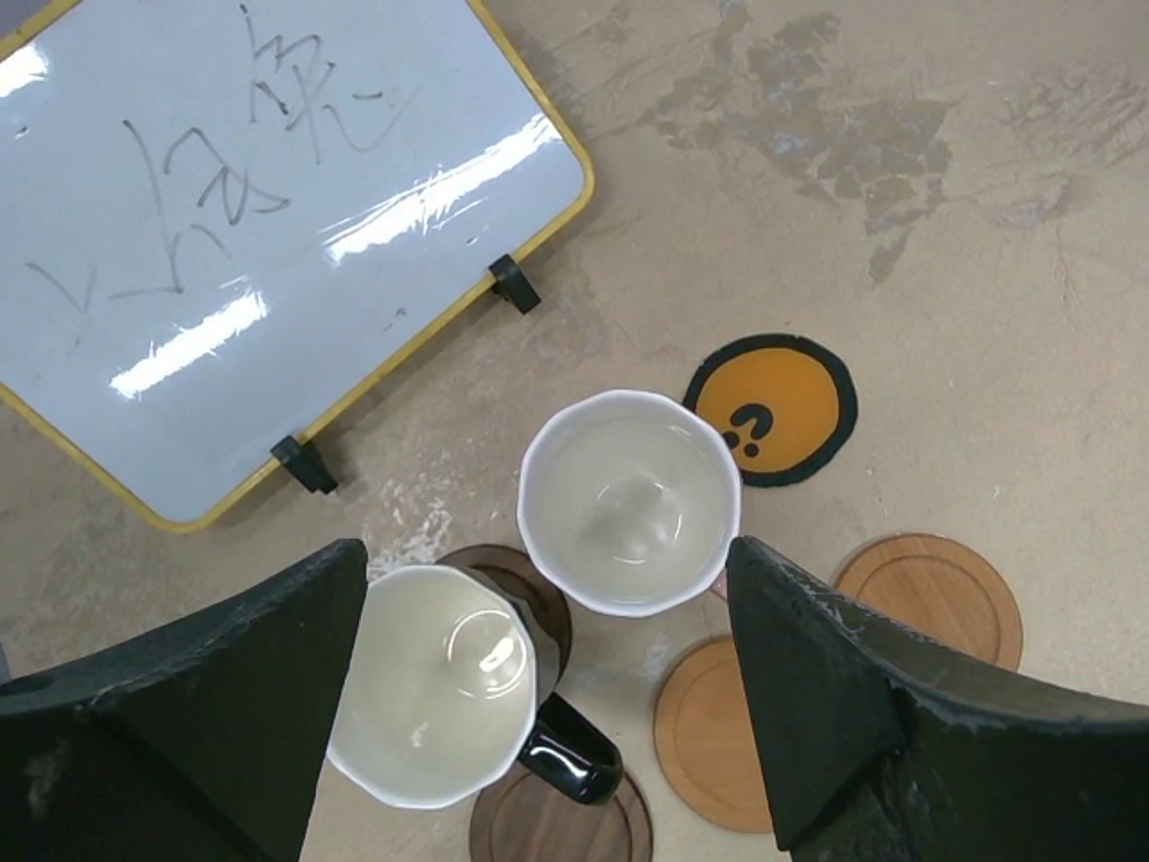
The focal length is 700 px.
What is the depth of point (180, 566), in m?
0.39
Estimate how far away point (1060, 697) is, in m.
0.07
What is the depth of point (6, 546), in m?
0.41
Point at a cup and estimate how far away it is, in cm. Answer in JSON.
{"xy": [629, 483], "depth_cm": 36.0}
